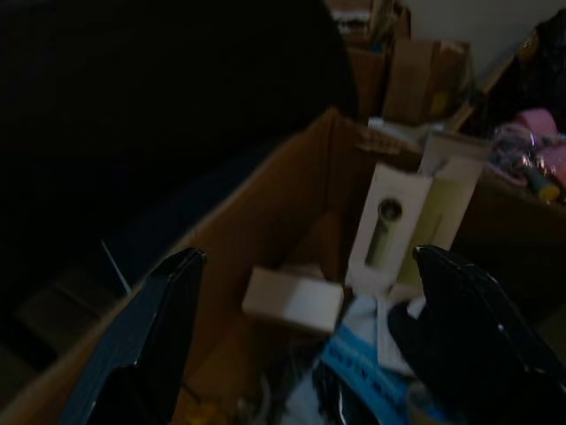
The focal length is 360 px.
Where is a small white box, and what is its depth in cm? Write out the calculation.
Pixel: (292, 299)
Opposite edges: (247, 288), (339, 311)
Apparent size = sqrt((339 - 247)**2 + (311 - 288)**2) = 95 px
Real size ~ 9.4 cm
Distance = focal length * real size / apparent size = 360 * 9.4 / 95 = 35.6 cm
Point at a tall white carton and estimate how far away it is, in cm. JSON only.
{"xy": [403, 221], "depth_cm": 34.6}
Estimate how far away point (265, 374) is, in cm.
35.9
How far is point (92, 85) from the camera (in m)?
0.279
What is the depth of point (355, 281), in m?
0.389
